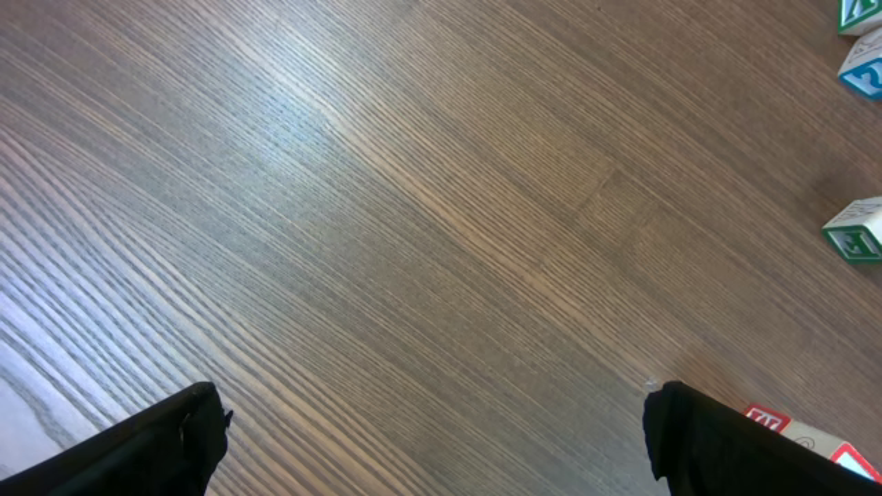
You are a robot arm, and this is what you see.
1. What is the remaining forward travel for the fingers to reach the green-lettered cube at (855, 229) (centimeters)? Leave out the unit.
18.0
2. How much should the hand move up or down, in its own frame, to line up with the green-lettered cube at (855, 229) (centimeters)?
down 3.7
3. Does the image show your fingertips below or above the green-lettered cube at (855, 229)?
below
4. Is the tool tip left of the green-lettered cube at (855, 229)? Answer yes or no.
yes
